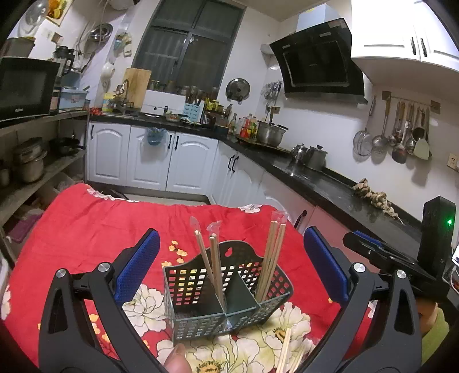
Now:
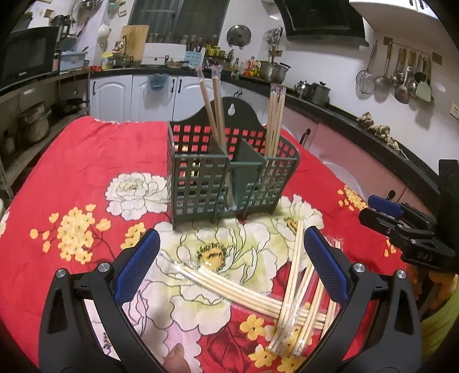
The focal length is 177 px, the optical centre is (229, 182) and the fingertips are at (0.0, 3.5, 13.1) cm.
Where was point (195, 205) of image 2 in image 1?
[193, 334]
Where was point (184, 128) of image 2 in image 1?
[180, 271]
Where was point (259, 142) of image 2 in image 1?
[254, 269]
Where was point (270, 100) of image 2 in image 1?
[270, 224]
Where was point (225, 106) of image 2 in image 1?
[222, 250]
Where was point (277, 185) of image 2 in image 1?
[269, 310]
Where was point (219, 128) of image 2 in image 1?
[215, 275]
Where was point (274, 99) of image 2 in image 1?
[274, 228]
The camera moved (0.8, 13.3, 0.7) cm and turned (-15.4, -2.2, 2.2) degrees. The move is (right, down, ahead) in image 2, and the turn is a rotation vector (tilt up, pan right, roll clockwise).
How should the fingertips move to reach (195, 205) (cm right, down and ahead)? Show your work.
Same point in image 1: (193, 334)
Lens distortion: too large to triangulate
Depth by eye ≈ 22.3 cm
Right of the camera ≈ -4.4 cm
Down from the camera ≈ 3.0 cm
From the fingertips = (right, down, depth) − fingertips = (-4.4, 3.0, 22.3) − (0.0, 3.5, 13.1) = (-4.4, -0.5, 9.2) cm
Between the fingers? no
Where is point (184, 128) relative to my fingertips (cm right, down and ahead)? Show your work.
Same point in image 1: (180, 271)
Lens distortion: too large to triangulate
Depth by eye ≈ 22.8 cm
Right of the camera ≈ -6.1 cm
Down from the camera ≈ -7.4 cm
From the fingertips = (right, down, depth) − fingertips = (-6.1, -7.4, 22.8) − (0.0, 3.5, 13.1) = (-6.1, -10.9, 9.7) cm
Between the fingers? no
